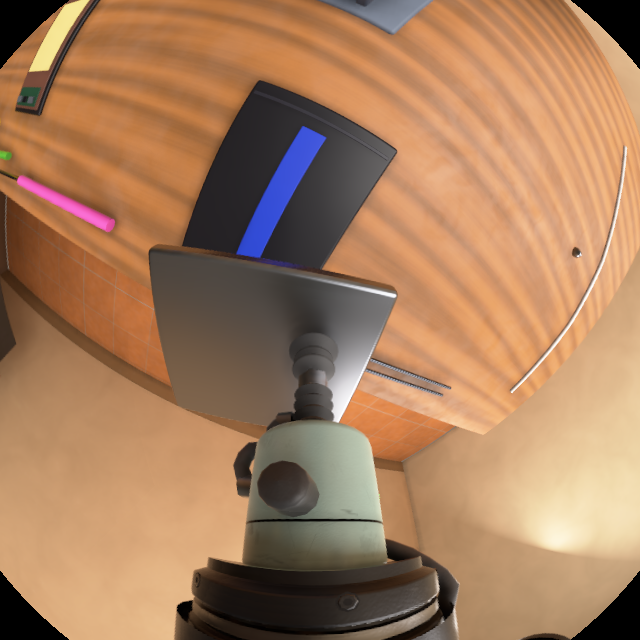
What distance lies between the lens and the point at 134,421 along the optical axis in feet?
3.73

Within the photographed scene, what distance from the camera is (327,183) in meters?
0.21

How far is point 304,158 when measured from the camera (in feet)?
0.65

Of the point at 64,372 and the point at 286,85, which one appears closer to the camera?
the point at 286,85

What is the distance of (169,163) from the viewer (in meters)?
0.20

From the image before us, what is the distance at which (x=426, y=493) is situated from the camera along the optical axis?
1715 millimetres

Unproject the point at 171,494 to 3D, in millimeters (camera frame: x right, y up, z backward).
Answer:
(-844, -991, -960)

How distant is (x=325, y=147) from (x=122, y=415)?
1.73 m

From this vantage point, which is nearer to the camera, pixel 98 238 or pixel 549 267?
pixel 98 238

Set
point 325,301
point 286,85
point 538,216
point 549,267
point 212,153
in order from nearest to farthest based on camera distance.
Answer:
point 325,301, point 286,85, point 212,153, point 538,216, point 549,267

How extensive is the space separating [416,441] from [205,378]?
232.0 centimetres

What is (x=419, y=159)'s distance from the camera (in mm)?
203

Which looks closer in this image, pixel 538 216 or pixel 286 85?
pixel 286 85

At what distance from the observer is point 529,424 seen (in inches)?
49.10

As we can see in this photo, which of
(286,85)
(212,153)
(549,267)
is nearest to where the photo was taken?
(286,85)

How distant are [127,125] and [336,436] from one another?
1.185 feet

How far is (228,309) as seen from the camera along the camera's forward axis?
10.9 cm

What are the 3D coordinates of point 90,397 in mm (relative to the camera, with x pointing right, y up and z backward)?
(-1462, -494, -1015)

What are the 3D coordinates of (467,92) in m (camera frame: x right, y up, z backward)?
(0.164, 0.253, -0.151)

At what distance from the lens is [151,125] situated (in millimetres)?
165

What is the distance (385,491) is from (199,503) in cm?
158.1

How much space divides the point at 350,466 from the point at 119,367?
1921mm

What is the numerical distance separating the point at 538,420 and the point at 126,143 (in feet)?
7.61
